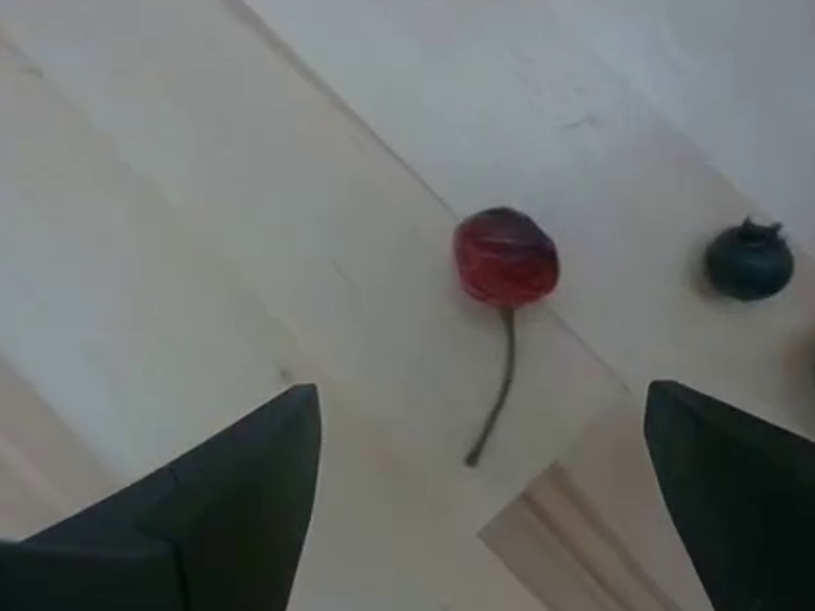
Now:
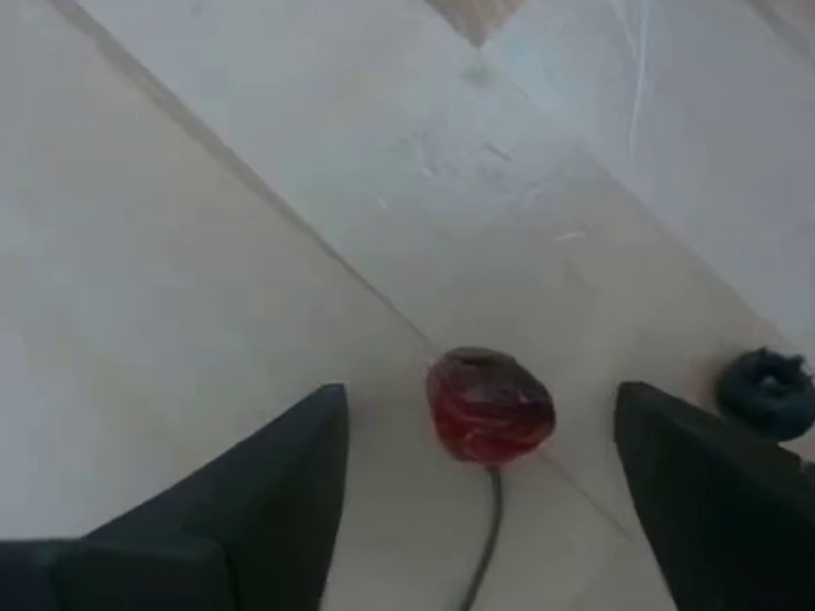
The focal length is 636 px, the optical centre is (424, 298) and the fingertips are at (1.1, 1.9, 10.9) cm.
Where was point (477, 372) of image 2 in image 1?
[496, 221]
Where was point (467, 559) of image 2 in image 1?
[484, 395]
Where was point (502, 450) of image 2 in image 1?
[515, 290]
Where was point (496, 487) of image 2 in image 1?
[510, 330]
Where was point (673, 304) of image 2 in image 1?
[671, 187]
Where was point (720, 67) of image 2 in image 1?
out of view
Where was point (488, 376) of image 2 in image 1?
[505, 224]
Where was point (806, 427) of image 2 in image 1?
[781, 285]
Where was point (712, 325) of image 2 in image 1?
[705, 206]
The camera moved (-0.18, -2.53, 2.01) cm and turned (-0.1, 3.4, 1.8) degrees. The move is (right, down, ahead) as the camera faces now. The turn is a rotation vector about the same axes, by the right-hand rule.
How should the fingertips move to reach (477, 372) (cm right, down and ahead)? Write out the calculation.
Same point in image 1: (496, 221)
Lens distortion: small
Corrected for the turn = (496, 221) rotated by (0.1, -3.4, -1.8) degrees = (456, 219)
Shift in y = 219 - 372 = -153 px
Pixels from centre = 219 - 298 = -79 px
Depth = (focal length · move down - pixels from centre · move ahead) / shift = (636 · (-2.53) - (-79) · 2.01) / (-153) = (-1609.08 - (-158.79)) / (-153) = -1450.29 / (-153) = 9.5 cm
Right of the camera = (x - centre x) · depth / focal length = (477 - 424) · 9.5 / 636 = 0.8 cm
Down from the camera = (y - centre y) · depth / focal length = (372 - 298) · 9.5 / 636 = 1.1 cm
Offset = (right, down, depth) - fingertips = (0.8, 1.1, 9.5) - (1.1, 1.9, 10.9) = (-0.3, -0.8, -1.4) cm
Between the fingers? maybe
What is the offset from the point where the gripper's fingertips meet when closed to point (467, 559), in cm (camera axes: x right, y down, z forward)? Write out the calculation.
Same point in image 1: (484, 395)
Lens distortion: small
Corrected for the turn = (484, 395) rotated by (0.1, -3.4, -1.8) degrees = (449, 392)
Shift in y = 392 - 559 = -167 px
Pixels from centre = 392 - 298 = 94 px
Depth = (focal length · move down - pixels from centre · move ahead) / shift = (636 · (-2.53) - 94 · 2.01) / (-167) = (-1609.08 - 188.94) / (-167) = -1798.02 / (-167) = 10.8 cm
Right of the camera = (x - centre x) · depth / focal length = (467 - 424) · 10.8 / 636 = 0.7 cm
Down from the camera = (y - centre y) · depth / focal length = (559 - 298) · 10.8 / 636 = 4.4 cm
Offset = (right, down, depth) - fingertips = (0.7, 4.4, 10.8) - (1.1, 1.9, 10.9) = (-0.4, 2.5, -0.1) cm
Between the fingers? no
